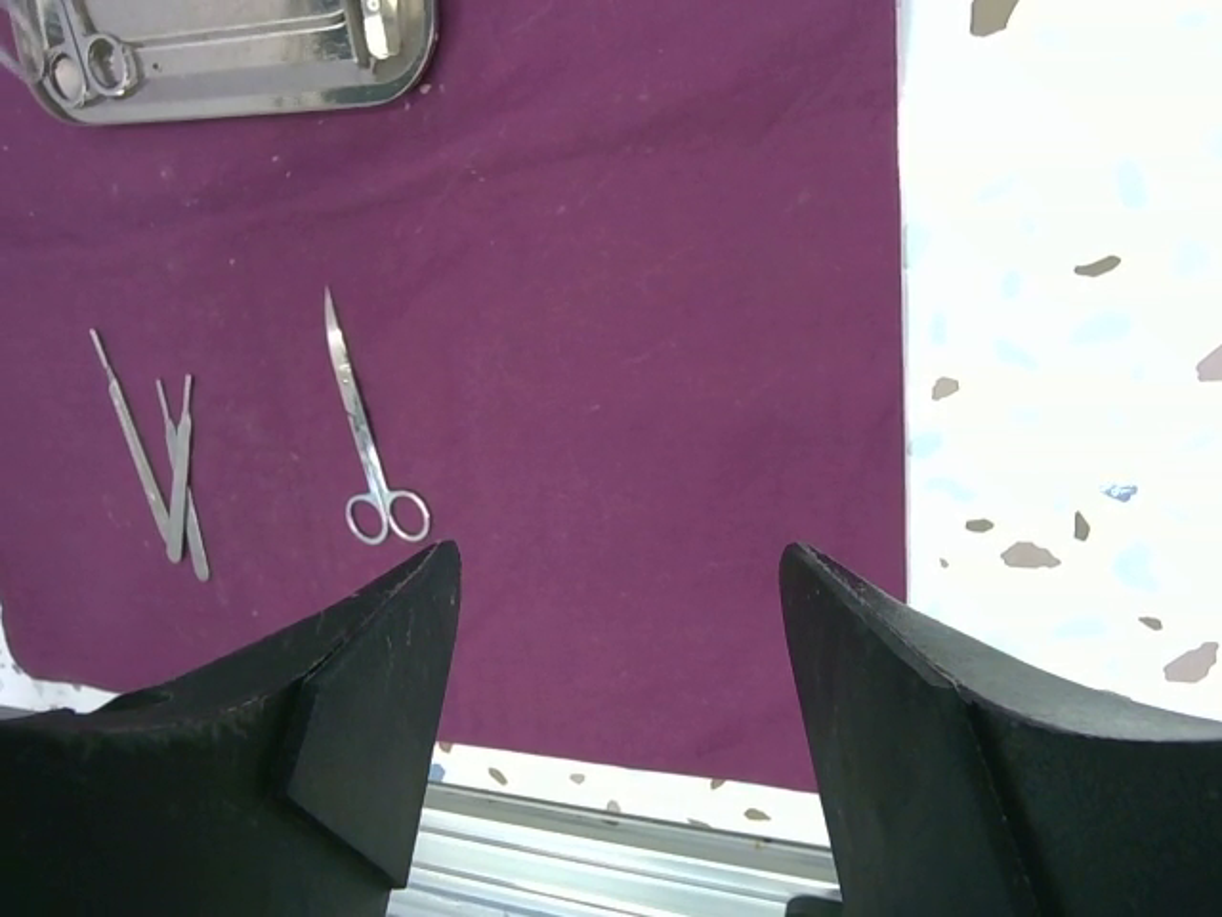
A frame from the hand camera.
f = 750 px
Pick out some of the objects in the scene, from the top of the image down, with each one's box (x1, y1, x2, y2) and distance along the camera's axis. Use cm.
- silver metal tray: [8, 0, 437, 124]; 37.2 cm
- silver scissors: [44, 0, 139, 109]; 37.3 cm
- silver scissors: [325, 288, 432, 546]; 39.4 cm
- silver metal instrument: [90, 329, 168, 539]; 45.4 cm
- silver scissors: [90, 331, 210, 581]; 45.5 cm
- silver metal instrument: [166, 374, 193, 564]; 43.5 cm
- silver metal instrument: [157, 380, 210, 581]; 45.1 cm
- silver metal tray: [390, 783, 840, 917]; 44.6 cm

